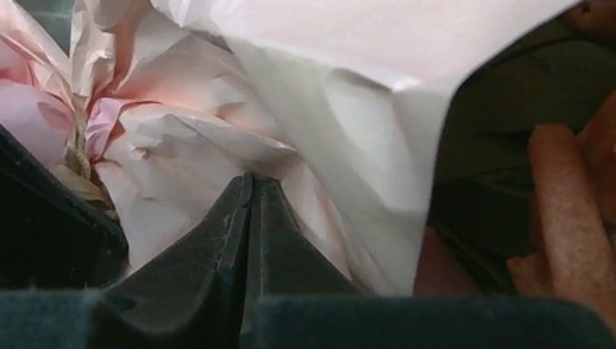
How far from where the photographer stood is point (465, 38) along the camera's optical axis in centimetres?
8.9

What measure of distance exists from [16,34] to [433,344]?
0.157 meters

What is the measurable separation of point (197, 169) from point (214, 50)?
0.093 feet

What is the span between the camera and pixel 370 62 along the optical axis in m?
0.090

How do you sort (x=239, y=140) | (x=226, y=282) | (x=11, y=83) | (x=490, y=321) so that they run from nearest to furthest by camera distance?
(x=490, y=321)
(x=226, y=282)
(x=239, y=140)
(x=11, y=83)

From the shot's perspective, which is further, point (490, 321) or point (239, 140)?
point (239, 140)

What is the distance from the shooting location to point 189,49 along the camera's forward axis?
0.132m

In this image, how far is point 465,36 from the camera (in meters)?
0.089

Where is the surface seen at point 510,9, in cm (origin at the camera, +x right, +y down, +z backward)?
(3.0, -2.4, -8.8)

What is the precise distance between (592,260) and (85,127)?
0.378 feet

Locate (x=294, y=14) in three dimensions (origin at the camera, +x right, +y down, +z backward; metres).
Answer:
(-0.002, -0.027, -0.099)

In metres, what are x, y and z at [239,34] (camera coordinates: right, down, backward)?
(-0.012, -0.024, -0.101)

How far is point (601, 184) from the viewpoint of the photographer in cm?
8.7

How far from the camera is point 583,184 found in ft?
0.290

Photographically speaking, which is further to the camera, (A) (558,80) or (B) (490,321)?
(A) (558,80)

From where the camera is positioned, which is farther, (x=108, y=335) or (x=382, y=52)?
(x=382, y=52)

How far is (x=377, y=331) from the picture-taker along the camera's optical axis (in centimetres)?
3.3

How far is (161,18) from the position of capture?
132 millimetres

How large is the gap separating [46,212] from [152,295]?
0.061 m

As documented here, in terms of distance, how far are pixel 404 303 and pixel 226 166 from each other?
10.6 cm

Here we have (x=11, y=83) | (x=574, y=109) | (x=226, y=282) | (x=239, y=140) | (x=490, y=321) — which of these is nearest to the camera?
(x=490, y=321)

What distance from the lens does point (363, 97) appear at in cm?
9.0
